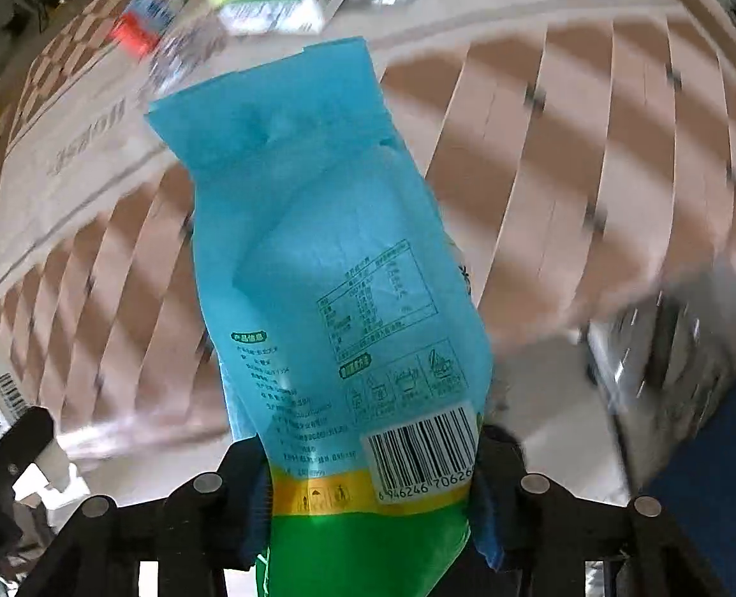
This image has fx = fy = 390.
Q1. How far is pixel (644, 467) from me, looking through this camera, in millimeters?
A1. Maybe 391 mm.

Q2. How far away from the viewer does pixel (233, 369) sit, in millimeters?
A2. Roughly 100 mm from the viewpoint.

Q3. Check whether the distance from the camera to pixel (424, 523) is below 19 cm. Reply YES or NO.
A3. YES

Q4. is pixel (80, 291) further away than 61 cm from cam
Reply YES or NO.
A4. NO

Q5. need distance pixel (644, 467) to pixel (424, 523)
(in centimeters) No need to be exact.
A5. Roughly 50 cm.

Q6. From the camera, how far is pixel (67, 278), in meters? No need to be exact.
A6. Roughly 0.27 m.

